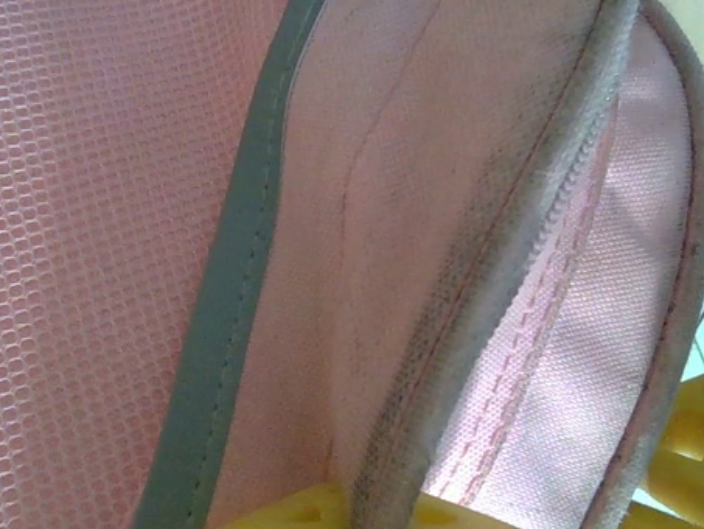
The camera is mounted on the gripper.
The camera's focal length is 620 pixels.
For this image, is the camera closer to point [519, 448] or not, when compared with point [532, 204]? no
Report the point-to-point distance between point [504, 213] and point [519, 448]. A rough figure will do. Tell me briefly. Best guess: 2 inches.
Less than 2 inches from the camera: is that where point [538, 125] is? no
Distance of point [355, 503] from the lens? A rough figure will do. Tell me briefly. The depth is 3 inches.
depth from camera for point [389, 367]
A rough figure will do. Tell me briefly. Looks like 3 inches.
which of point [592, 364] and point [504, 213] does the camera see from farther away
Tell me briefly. Point [592, 364] is further.
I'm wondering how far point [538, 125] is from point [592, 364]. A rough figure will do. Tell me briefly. The distance is about 2 inches.
